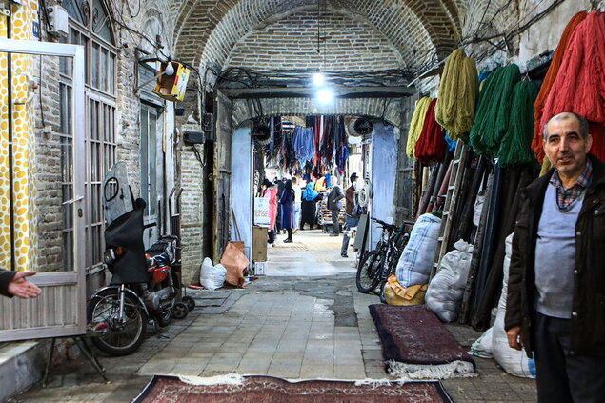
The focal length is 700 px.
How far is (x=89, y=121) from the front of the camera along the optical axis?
20.6 ft

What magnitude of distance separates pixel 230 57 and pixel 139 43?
461 cm

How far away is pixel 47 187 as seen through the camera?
18.7 feet

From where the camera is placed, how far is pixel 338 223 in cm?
2472

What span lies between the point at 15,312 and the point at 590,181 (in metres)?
3.84

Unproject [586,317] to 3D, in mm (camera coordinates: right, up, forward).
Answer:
(1122, -467, 2838)

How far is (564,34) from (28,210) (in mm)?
4530

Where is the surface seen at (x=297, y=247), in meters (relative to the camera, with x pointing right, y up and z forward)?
(-0.15, -1.28, 19.25)

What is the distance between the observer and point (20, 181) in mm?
5346

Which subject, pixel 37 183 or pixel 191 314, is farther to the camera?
pixel 191 314

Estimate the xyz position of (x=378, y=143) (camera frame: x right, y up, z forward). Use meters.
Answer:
(1.56, 1.18, 14.81)

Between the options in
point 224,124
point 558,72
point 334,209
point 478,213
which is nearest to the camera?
point 558,72

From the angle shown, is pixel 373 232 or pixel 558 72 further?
pixel 373 232

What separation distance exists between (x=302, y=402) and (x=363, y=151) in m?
14.1

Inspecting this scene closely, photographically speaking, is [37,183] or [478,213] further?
[478,213]

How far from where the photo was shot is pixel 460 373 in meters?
5.37

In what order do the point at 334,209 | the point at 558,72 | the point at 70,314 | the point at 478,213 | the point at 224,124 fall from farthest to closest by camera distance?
the point at 334,209 → the point at 224,124 → the point at 478,213 → the point at 558,72 → the point at 70,314

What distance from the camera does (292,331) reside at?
292 inches

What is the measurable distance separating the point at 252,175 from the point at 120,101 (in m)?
6.97

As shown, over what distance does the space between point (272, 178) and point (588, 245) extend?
2435 cm

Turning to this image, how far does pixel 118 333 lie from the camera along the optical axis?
606cm

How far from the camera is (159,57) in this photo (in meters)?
9.60

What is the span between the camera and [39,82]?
5568 millimetres
